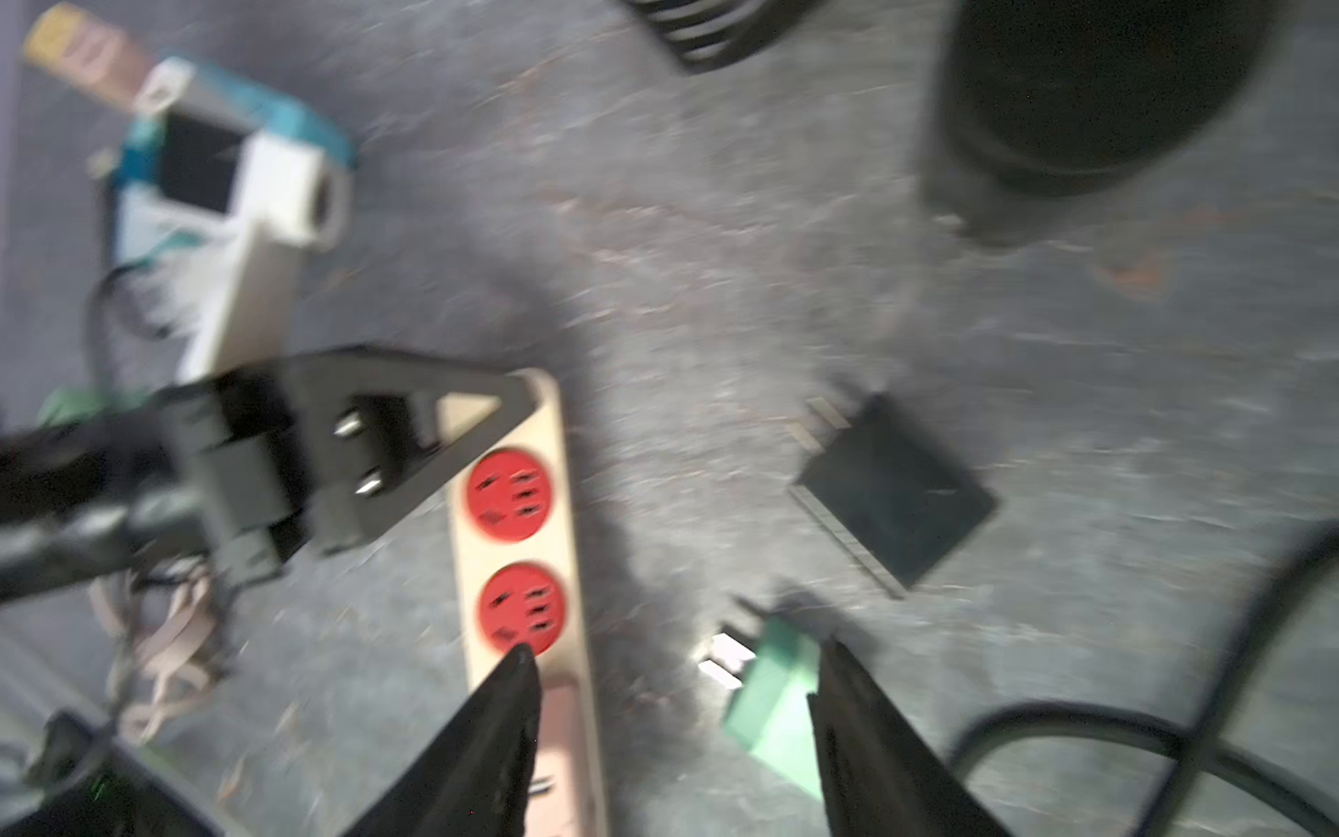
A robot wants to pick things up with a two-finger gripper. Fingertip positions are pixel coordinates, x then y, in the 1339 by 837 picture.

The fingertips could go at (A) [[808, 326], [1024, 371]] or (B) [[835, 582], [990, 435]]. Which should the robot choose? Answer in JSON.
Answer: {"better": "B", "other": "misses"}

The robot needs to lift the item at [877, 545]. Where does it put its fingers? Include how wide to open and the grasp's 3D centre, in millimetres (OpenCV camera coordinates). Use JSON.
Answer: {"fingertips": [[808, 415], [960, 562]], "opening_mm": 74, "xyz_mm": [81, 27, 181]}

